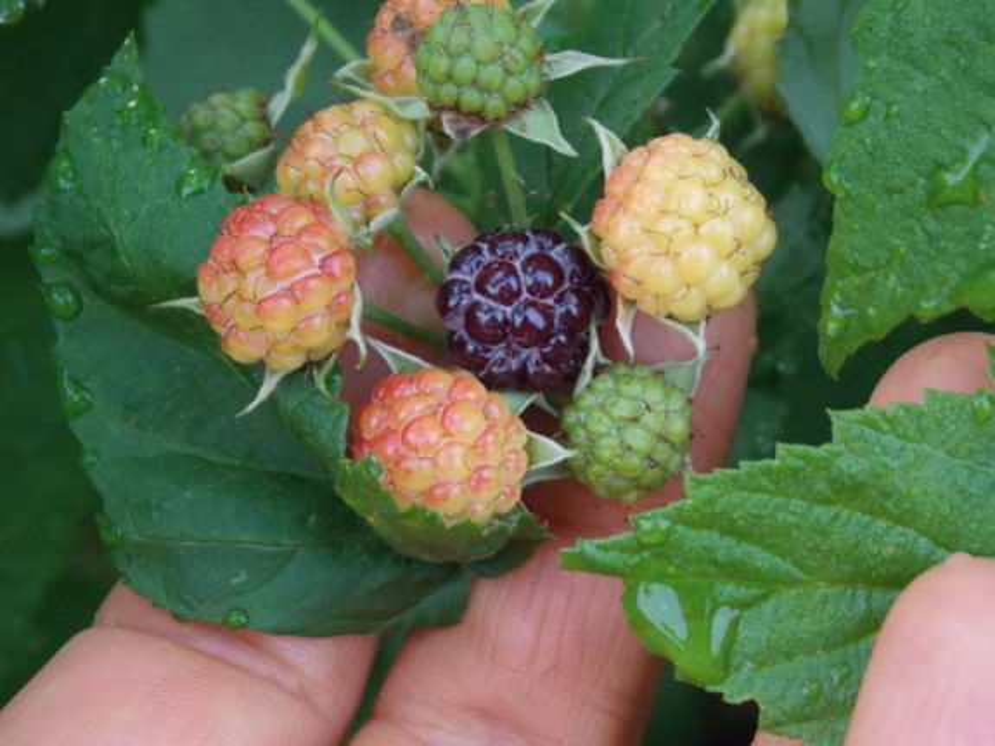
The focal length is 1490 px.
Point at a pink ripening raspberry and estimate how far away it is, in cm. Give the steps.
Position in the image: (279, 282)
Edges: (276, 369), (282, 196)
Span in the image = √((282 - 276)² + (369 - 196)²) = 173 px
Actual span ≈ 1.3 cm
Depth = focal length × actual span / span in the image = 1490 × 1.3 / 173 = 11.2 cm
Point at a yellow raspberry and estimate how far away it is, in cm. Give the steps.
Position in the image: (682, 229)
Edges: (653, 141), (710, 314)
Span in the image = √((710 - 653)² + (314 - 141)²) = 182 px
Actual span ≈ 1.3 cm
Depth = focal length × actual span / span in the image = 1490 × 1.3 / 182 = 10.6 cm
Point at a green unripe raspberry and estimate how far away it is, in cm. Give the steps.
Position in the image: (627, 431)
Edges: (603, 497), (651, 369)
Span in the image = √((651 - 603)² + (497 - 369)²) = 137 px
Actual span ≈ 1.0 cm
Depth = focal length × actual span / span in the image = 1490 × 1.0 / 137 = 10.9 cm
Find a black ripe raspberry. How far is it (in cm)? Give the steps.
Position in the image: (521, 308)
Edges: (469, 244), (577, 374)
Span in the image = √((577 - 469)² + (374 - 244)²) = 169 px
Actual span ≈ 1.3 cm
Depth = focal length × actual span / span in the image = 1490 × 1.3 / 169 = 11.5 cm
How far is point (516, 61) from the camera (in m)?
0.110
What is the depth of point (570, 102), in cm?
12.7
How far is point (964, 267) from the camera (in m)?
0.103
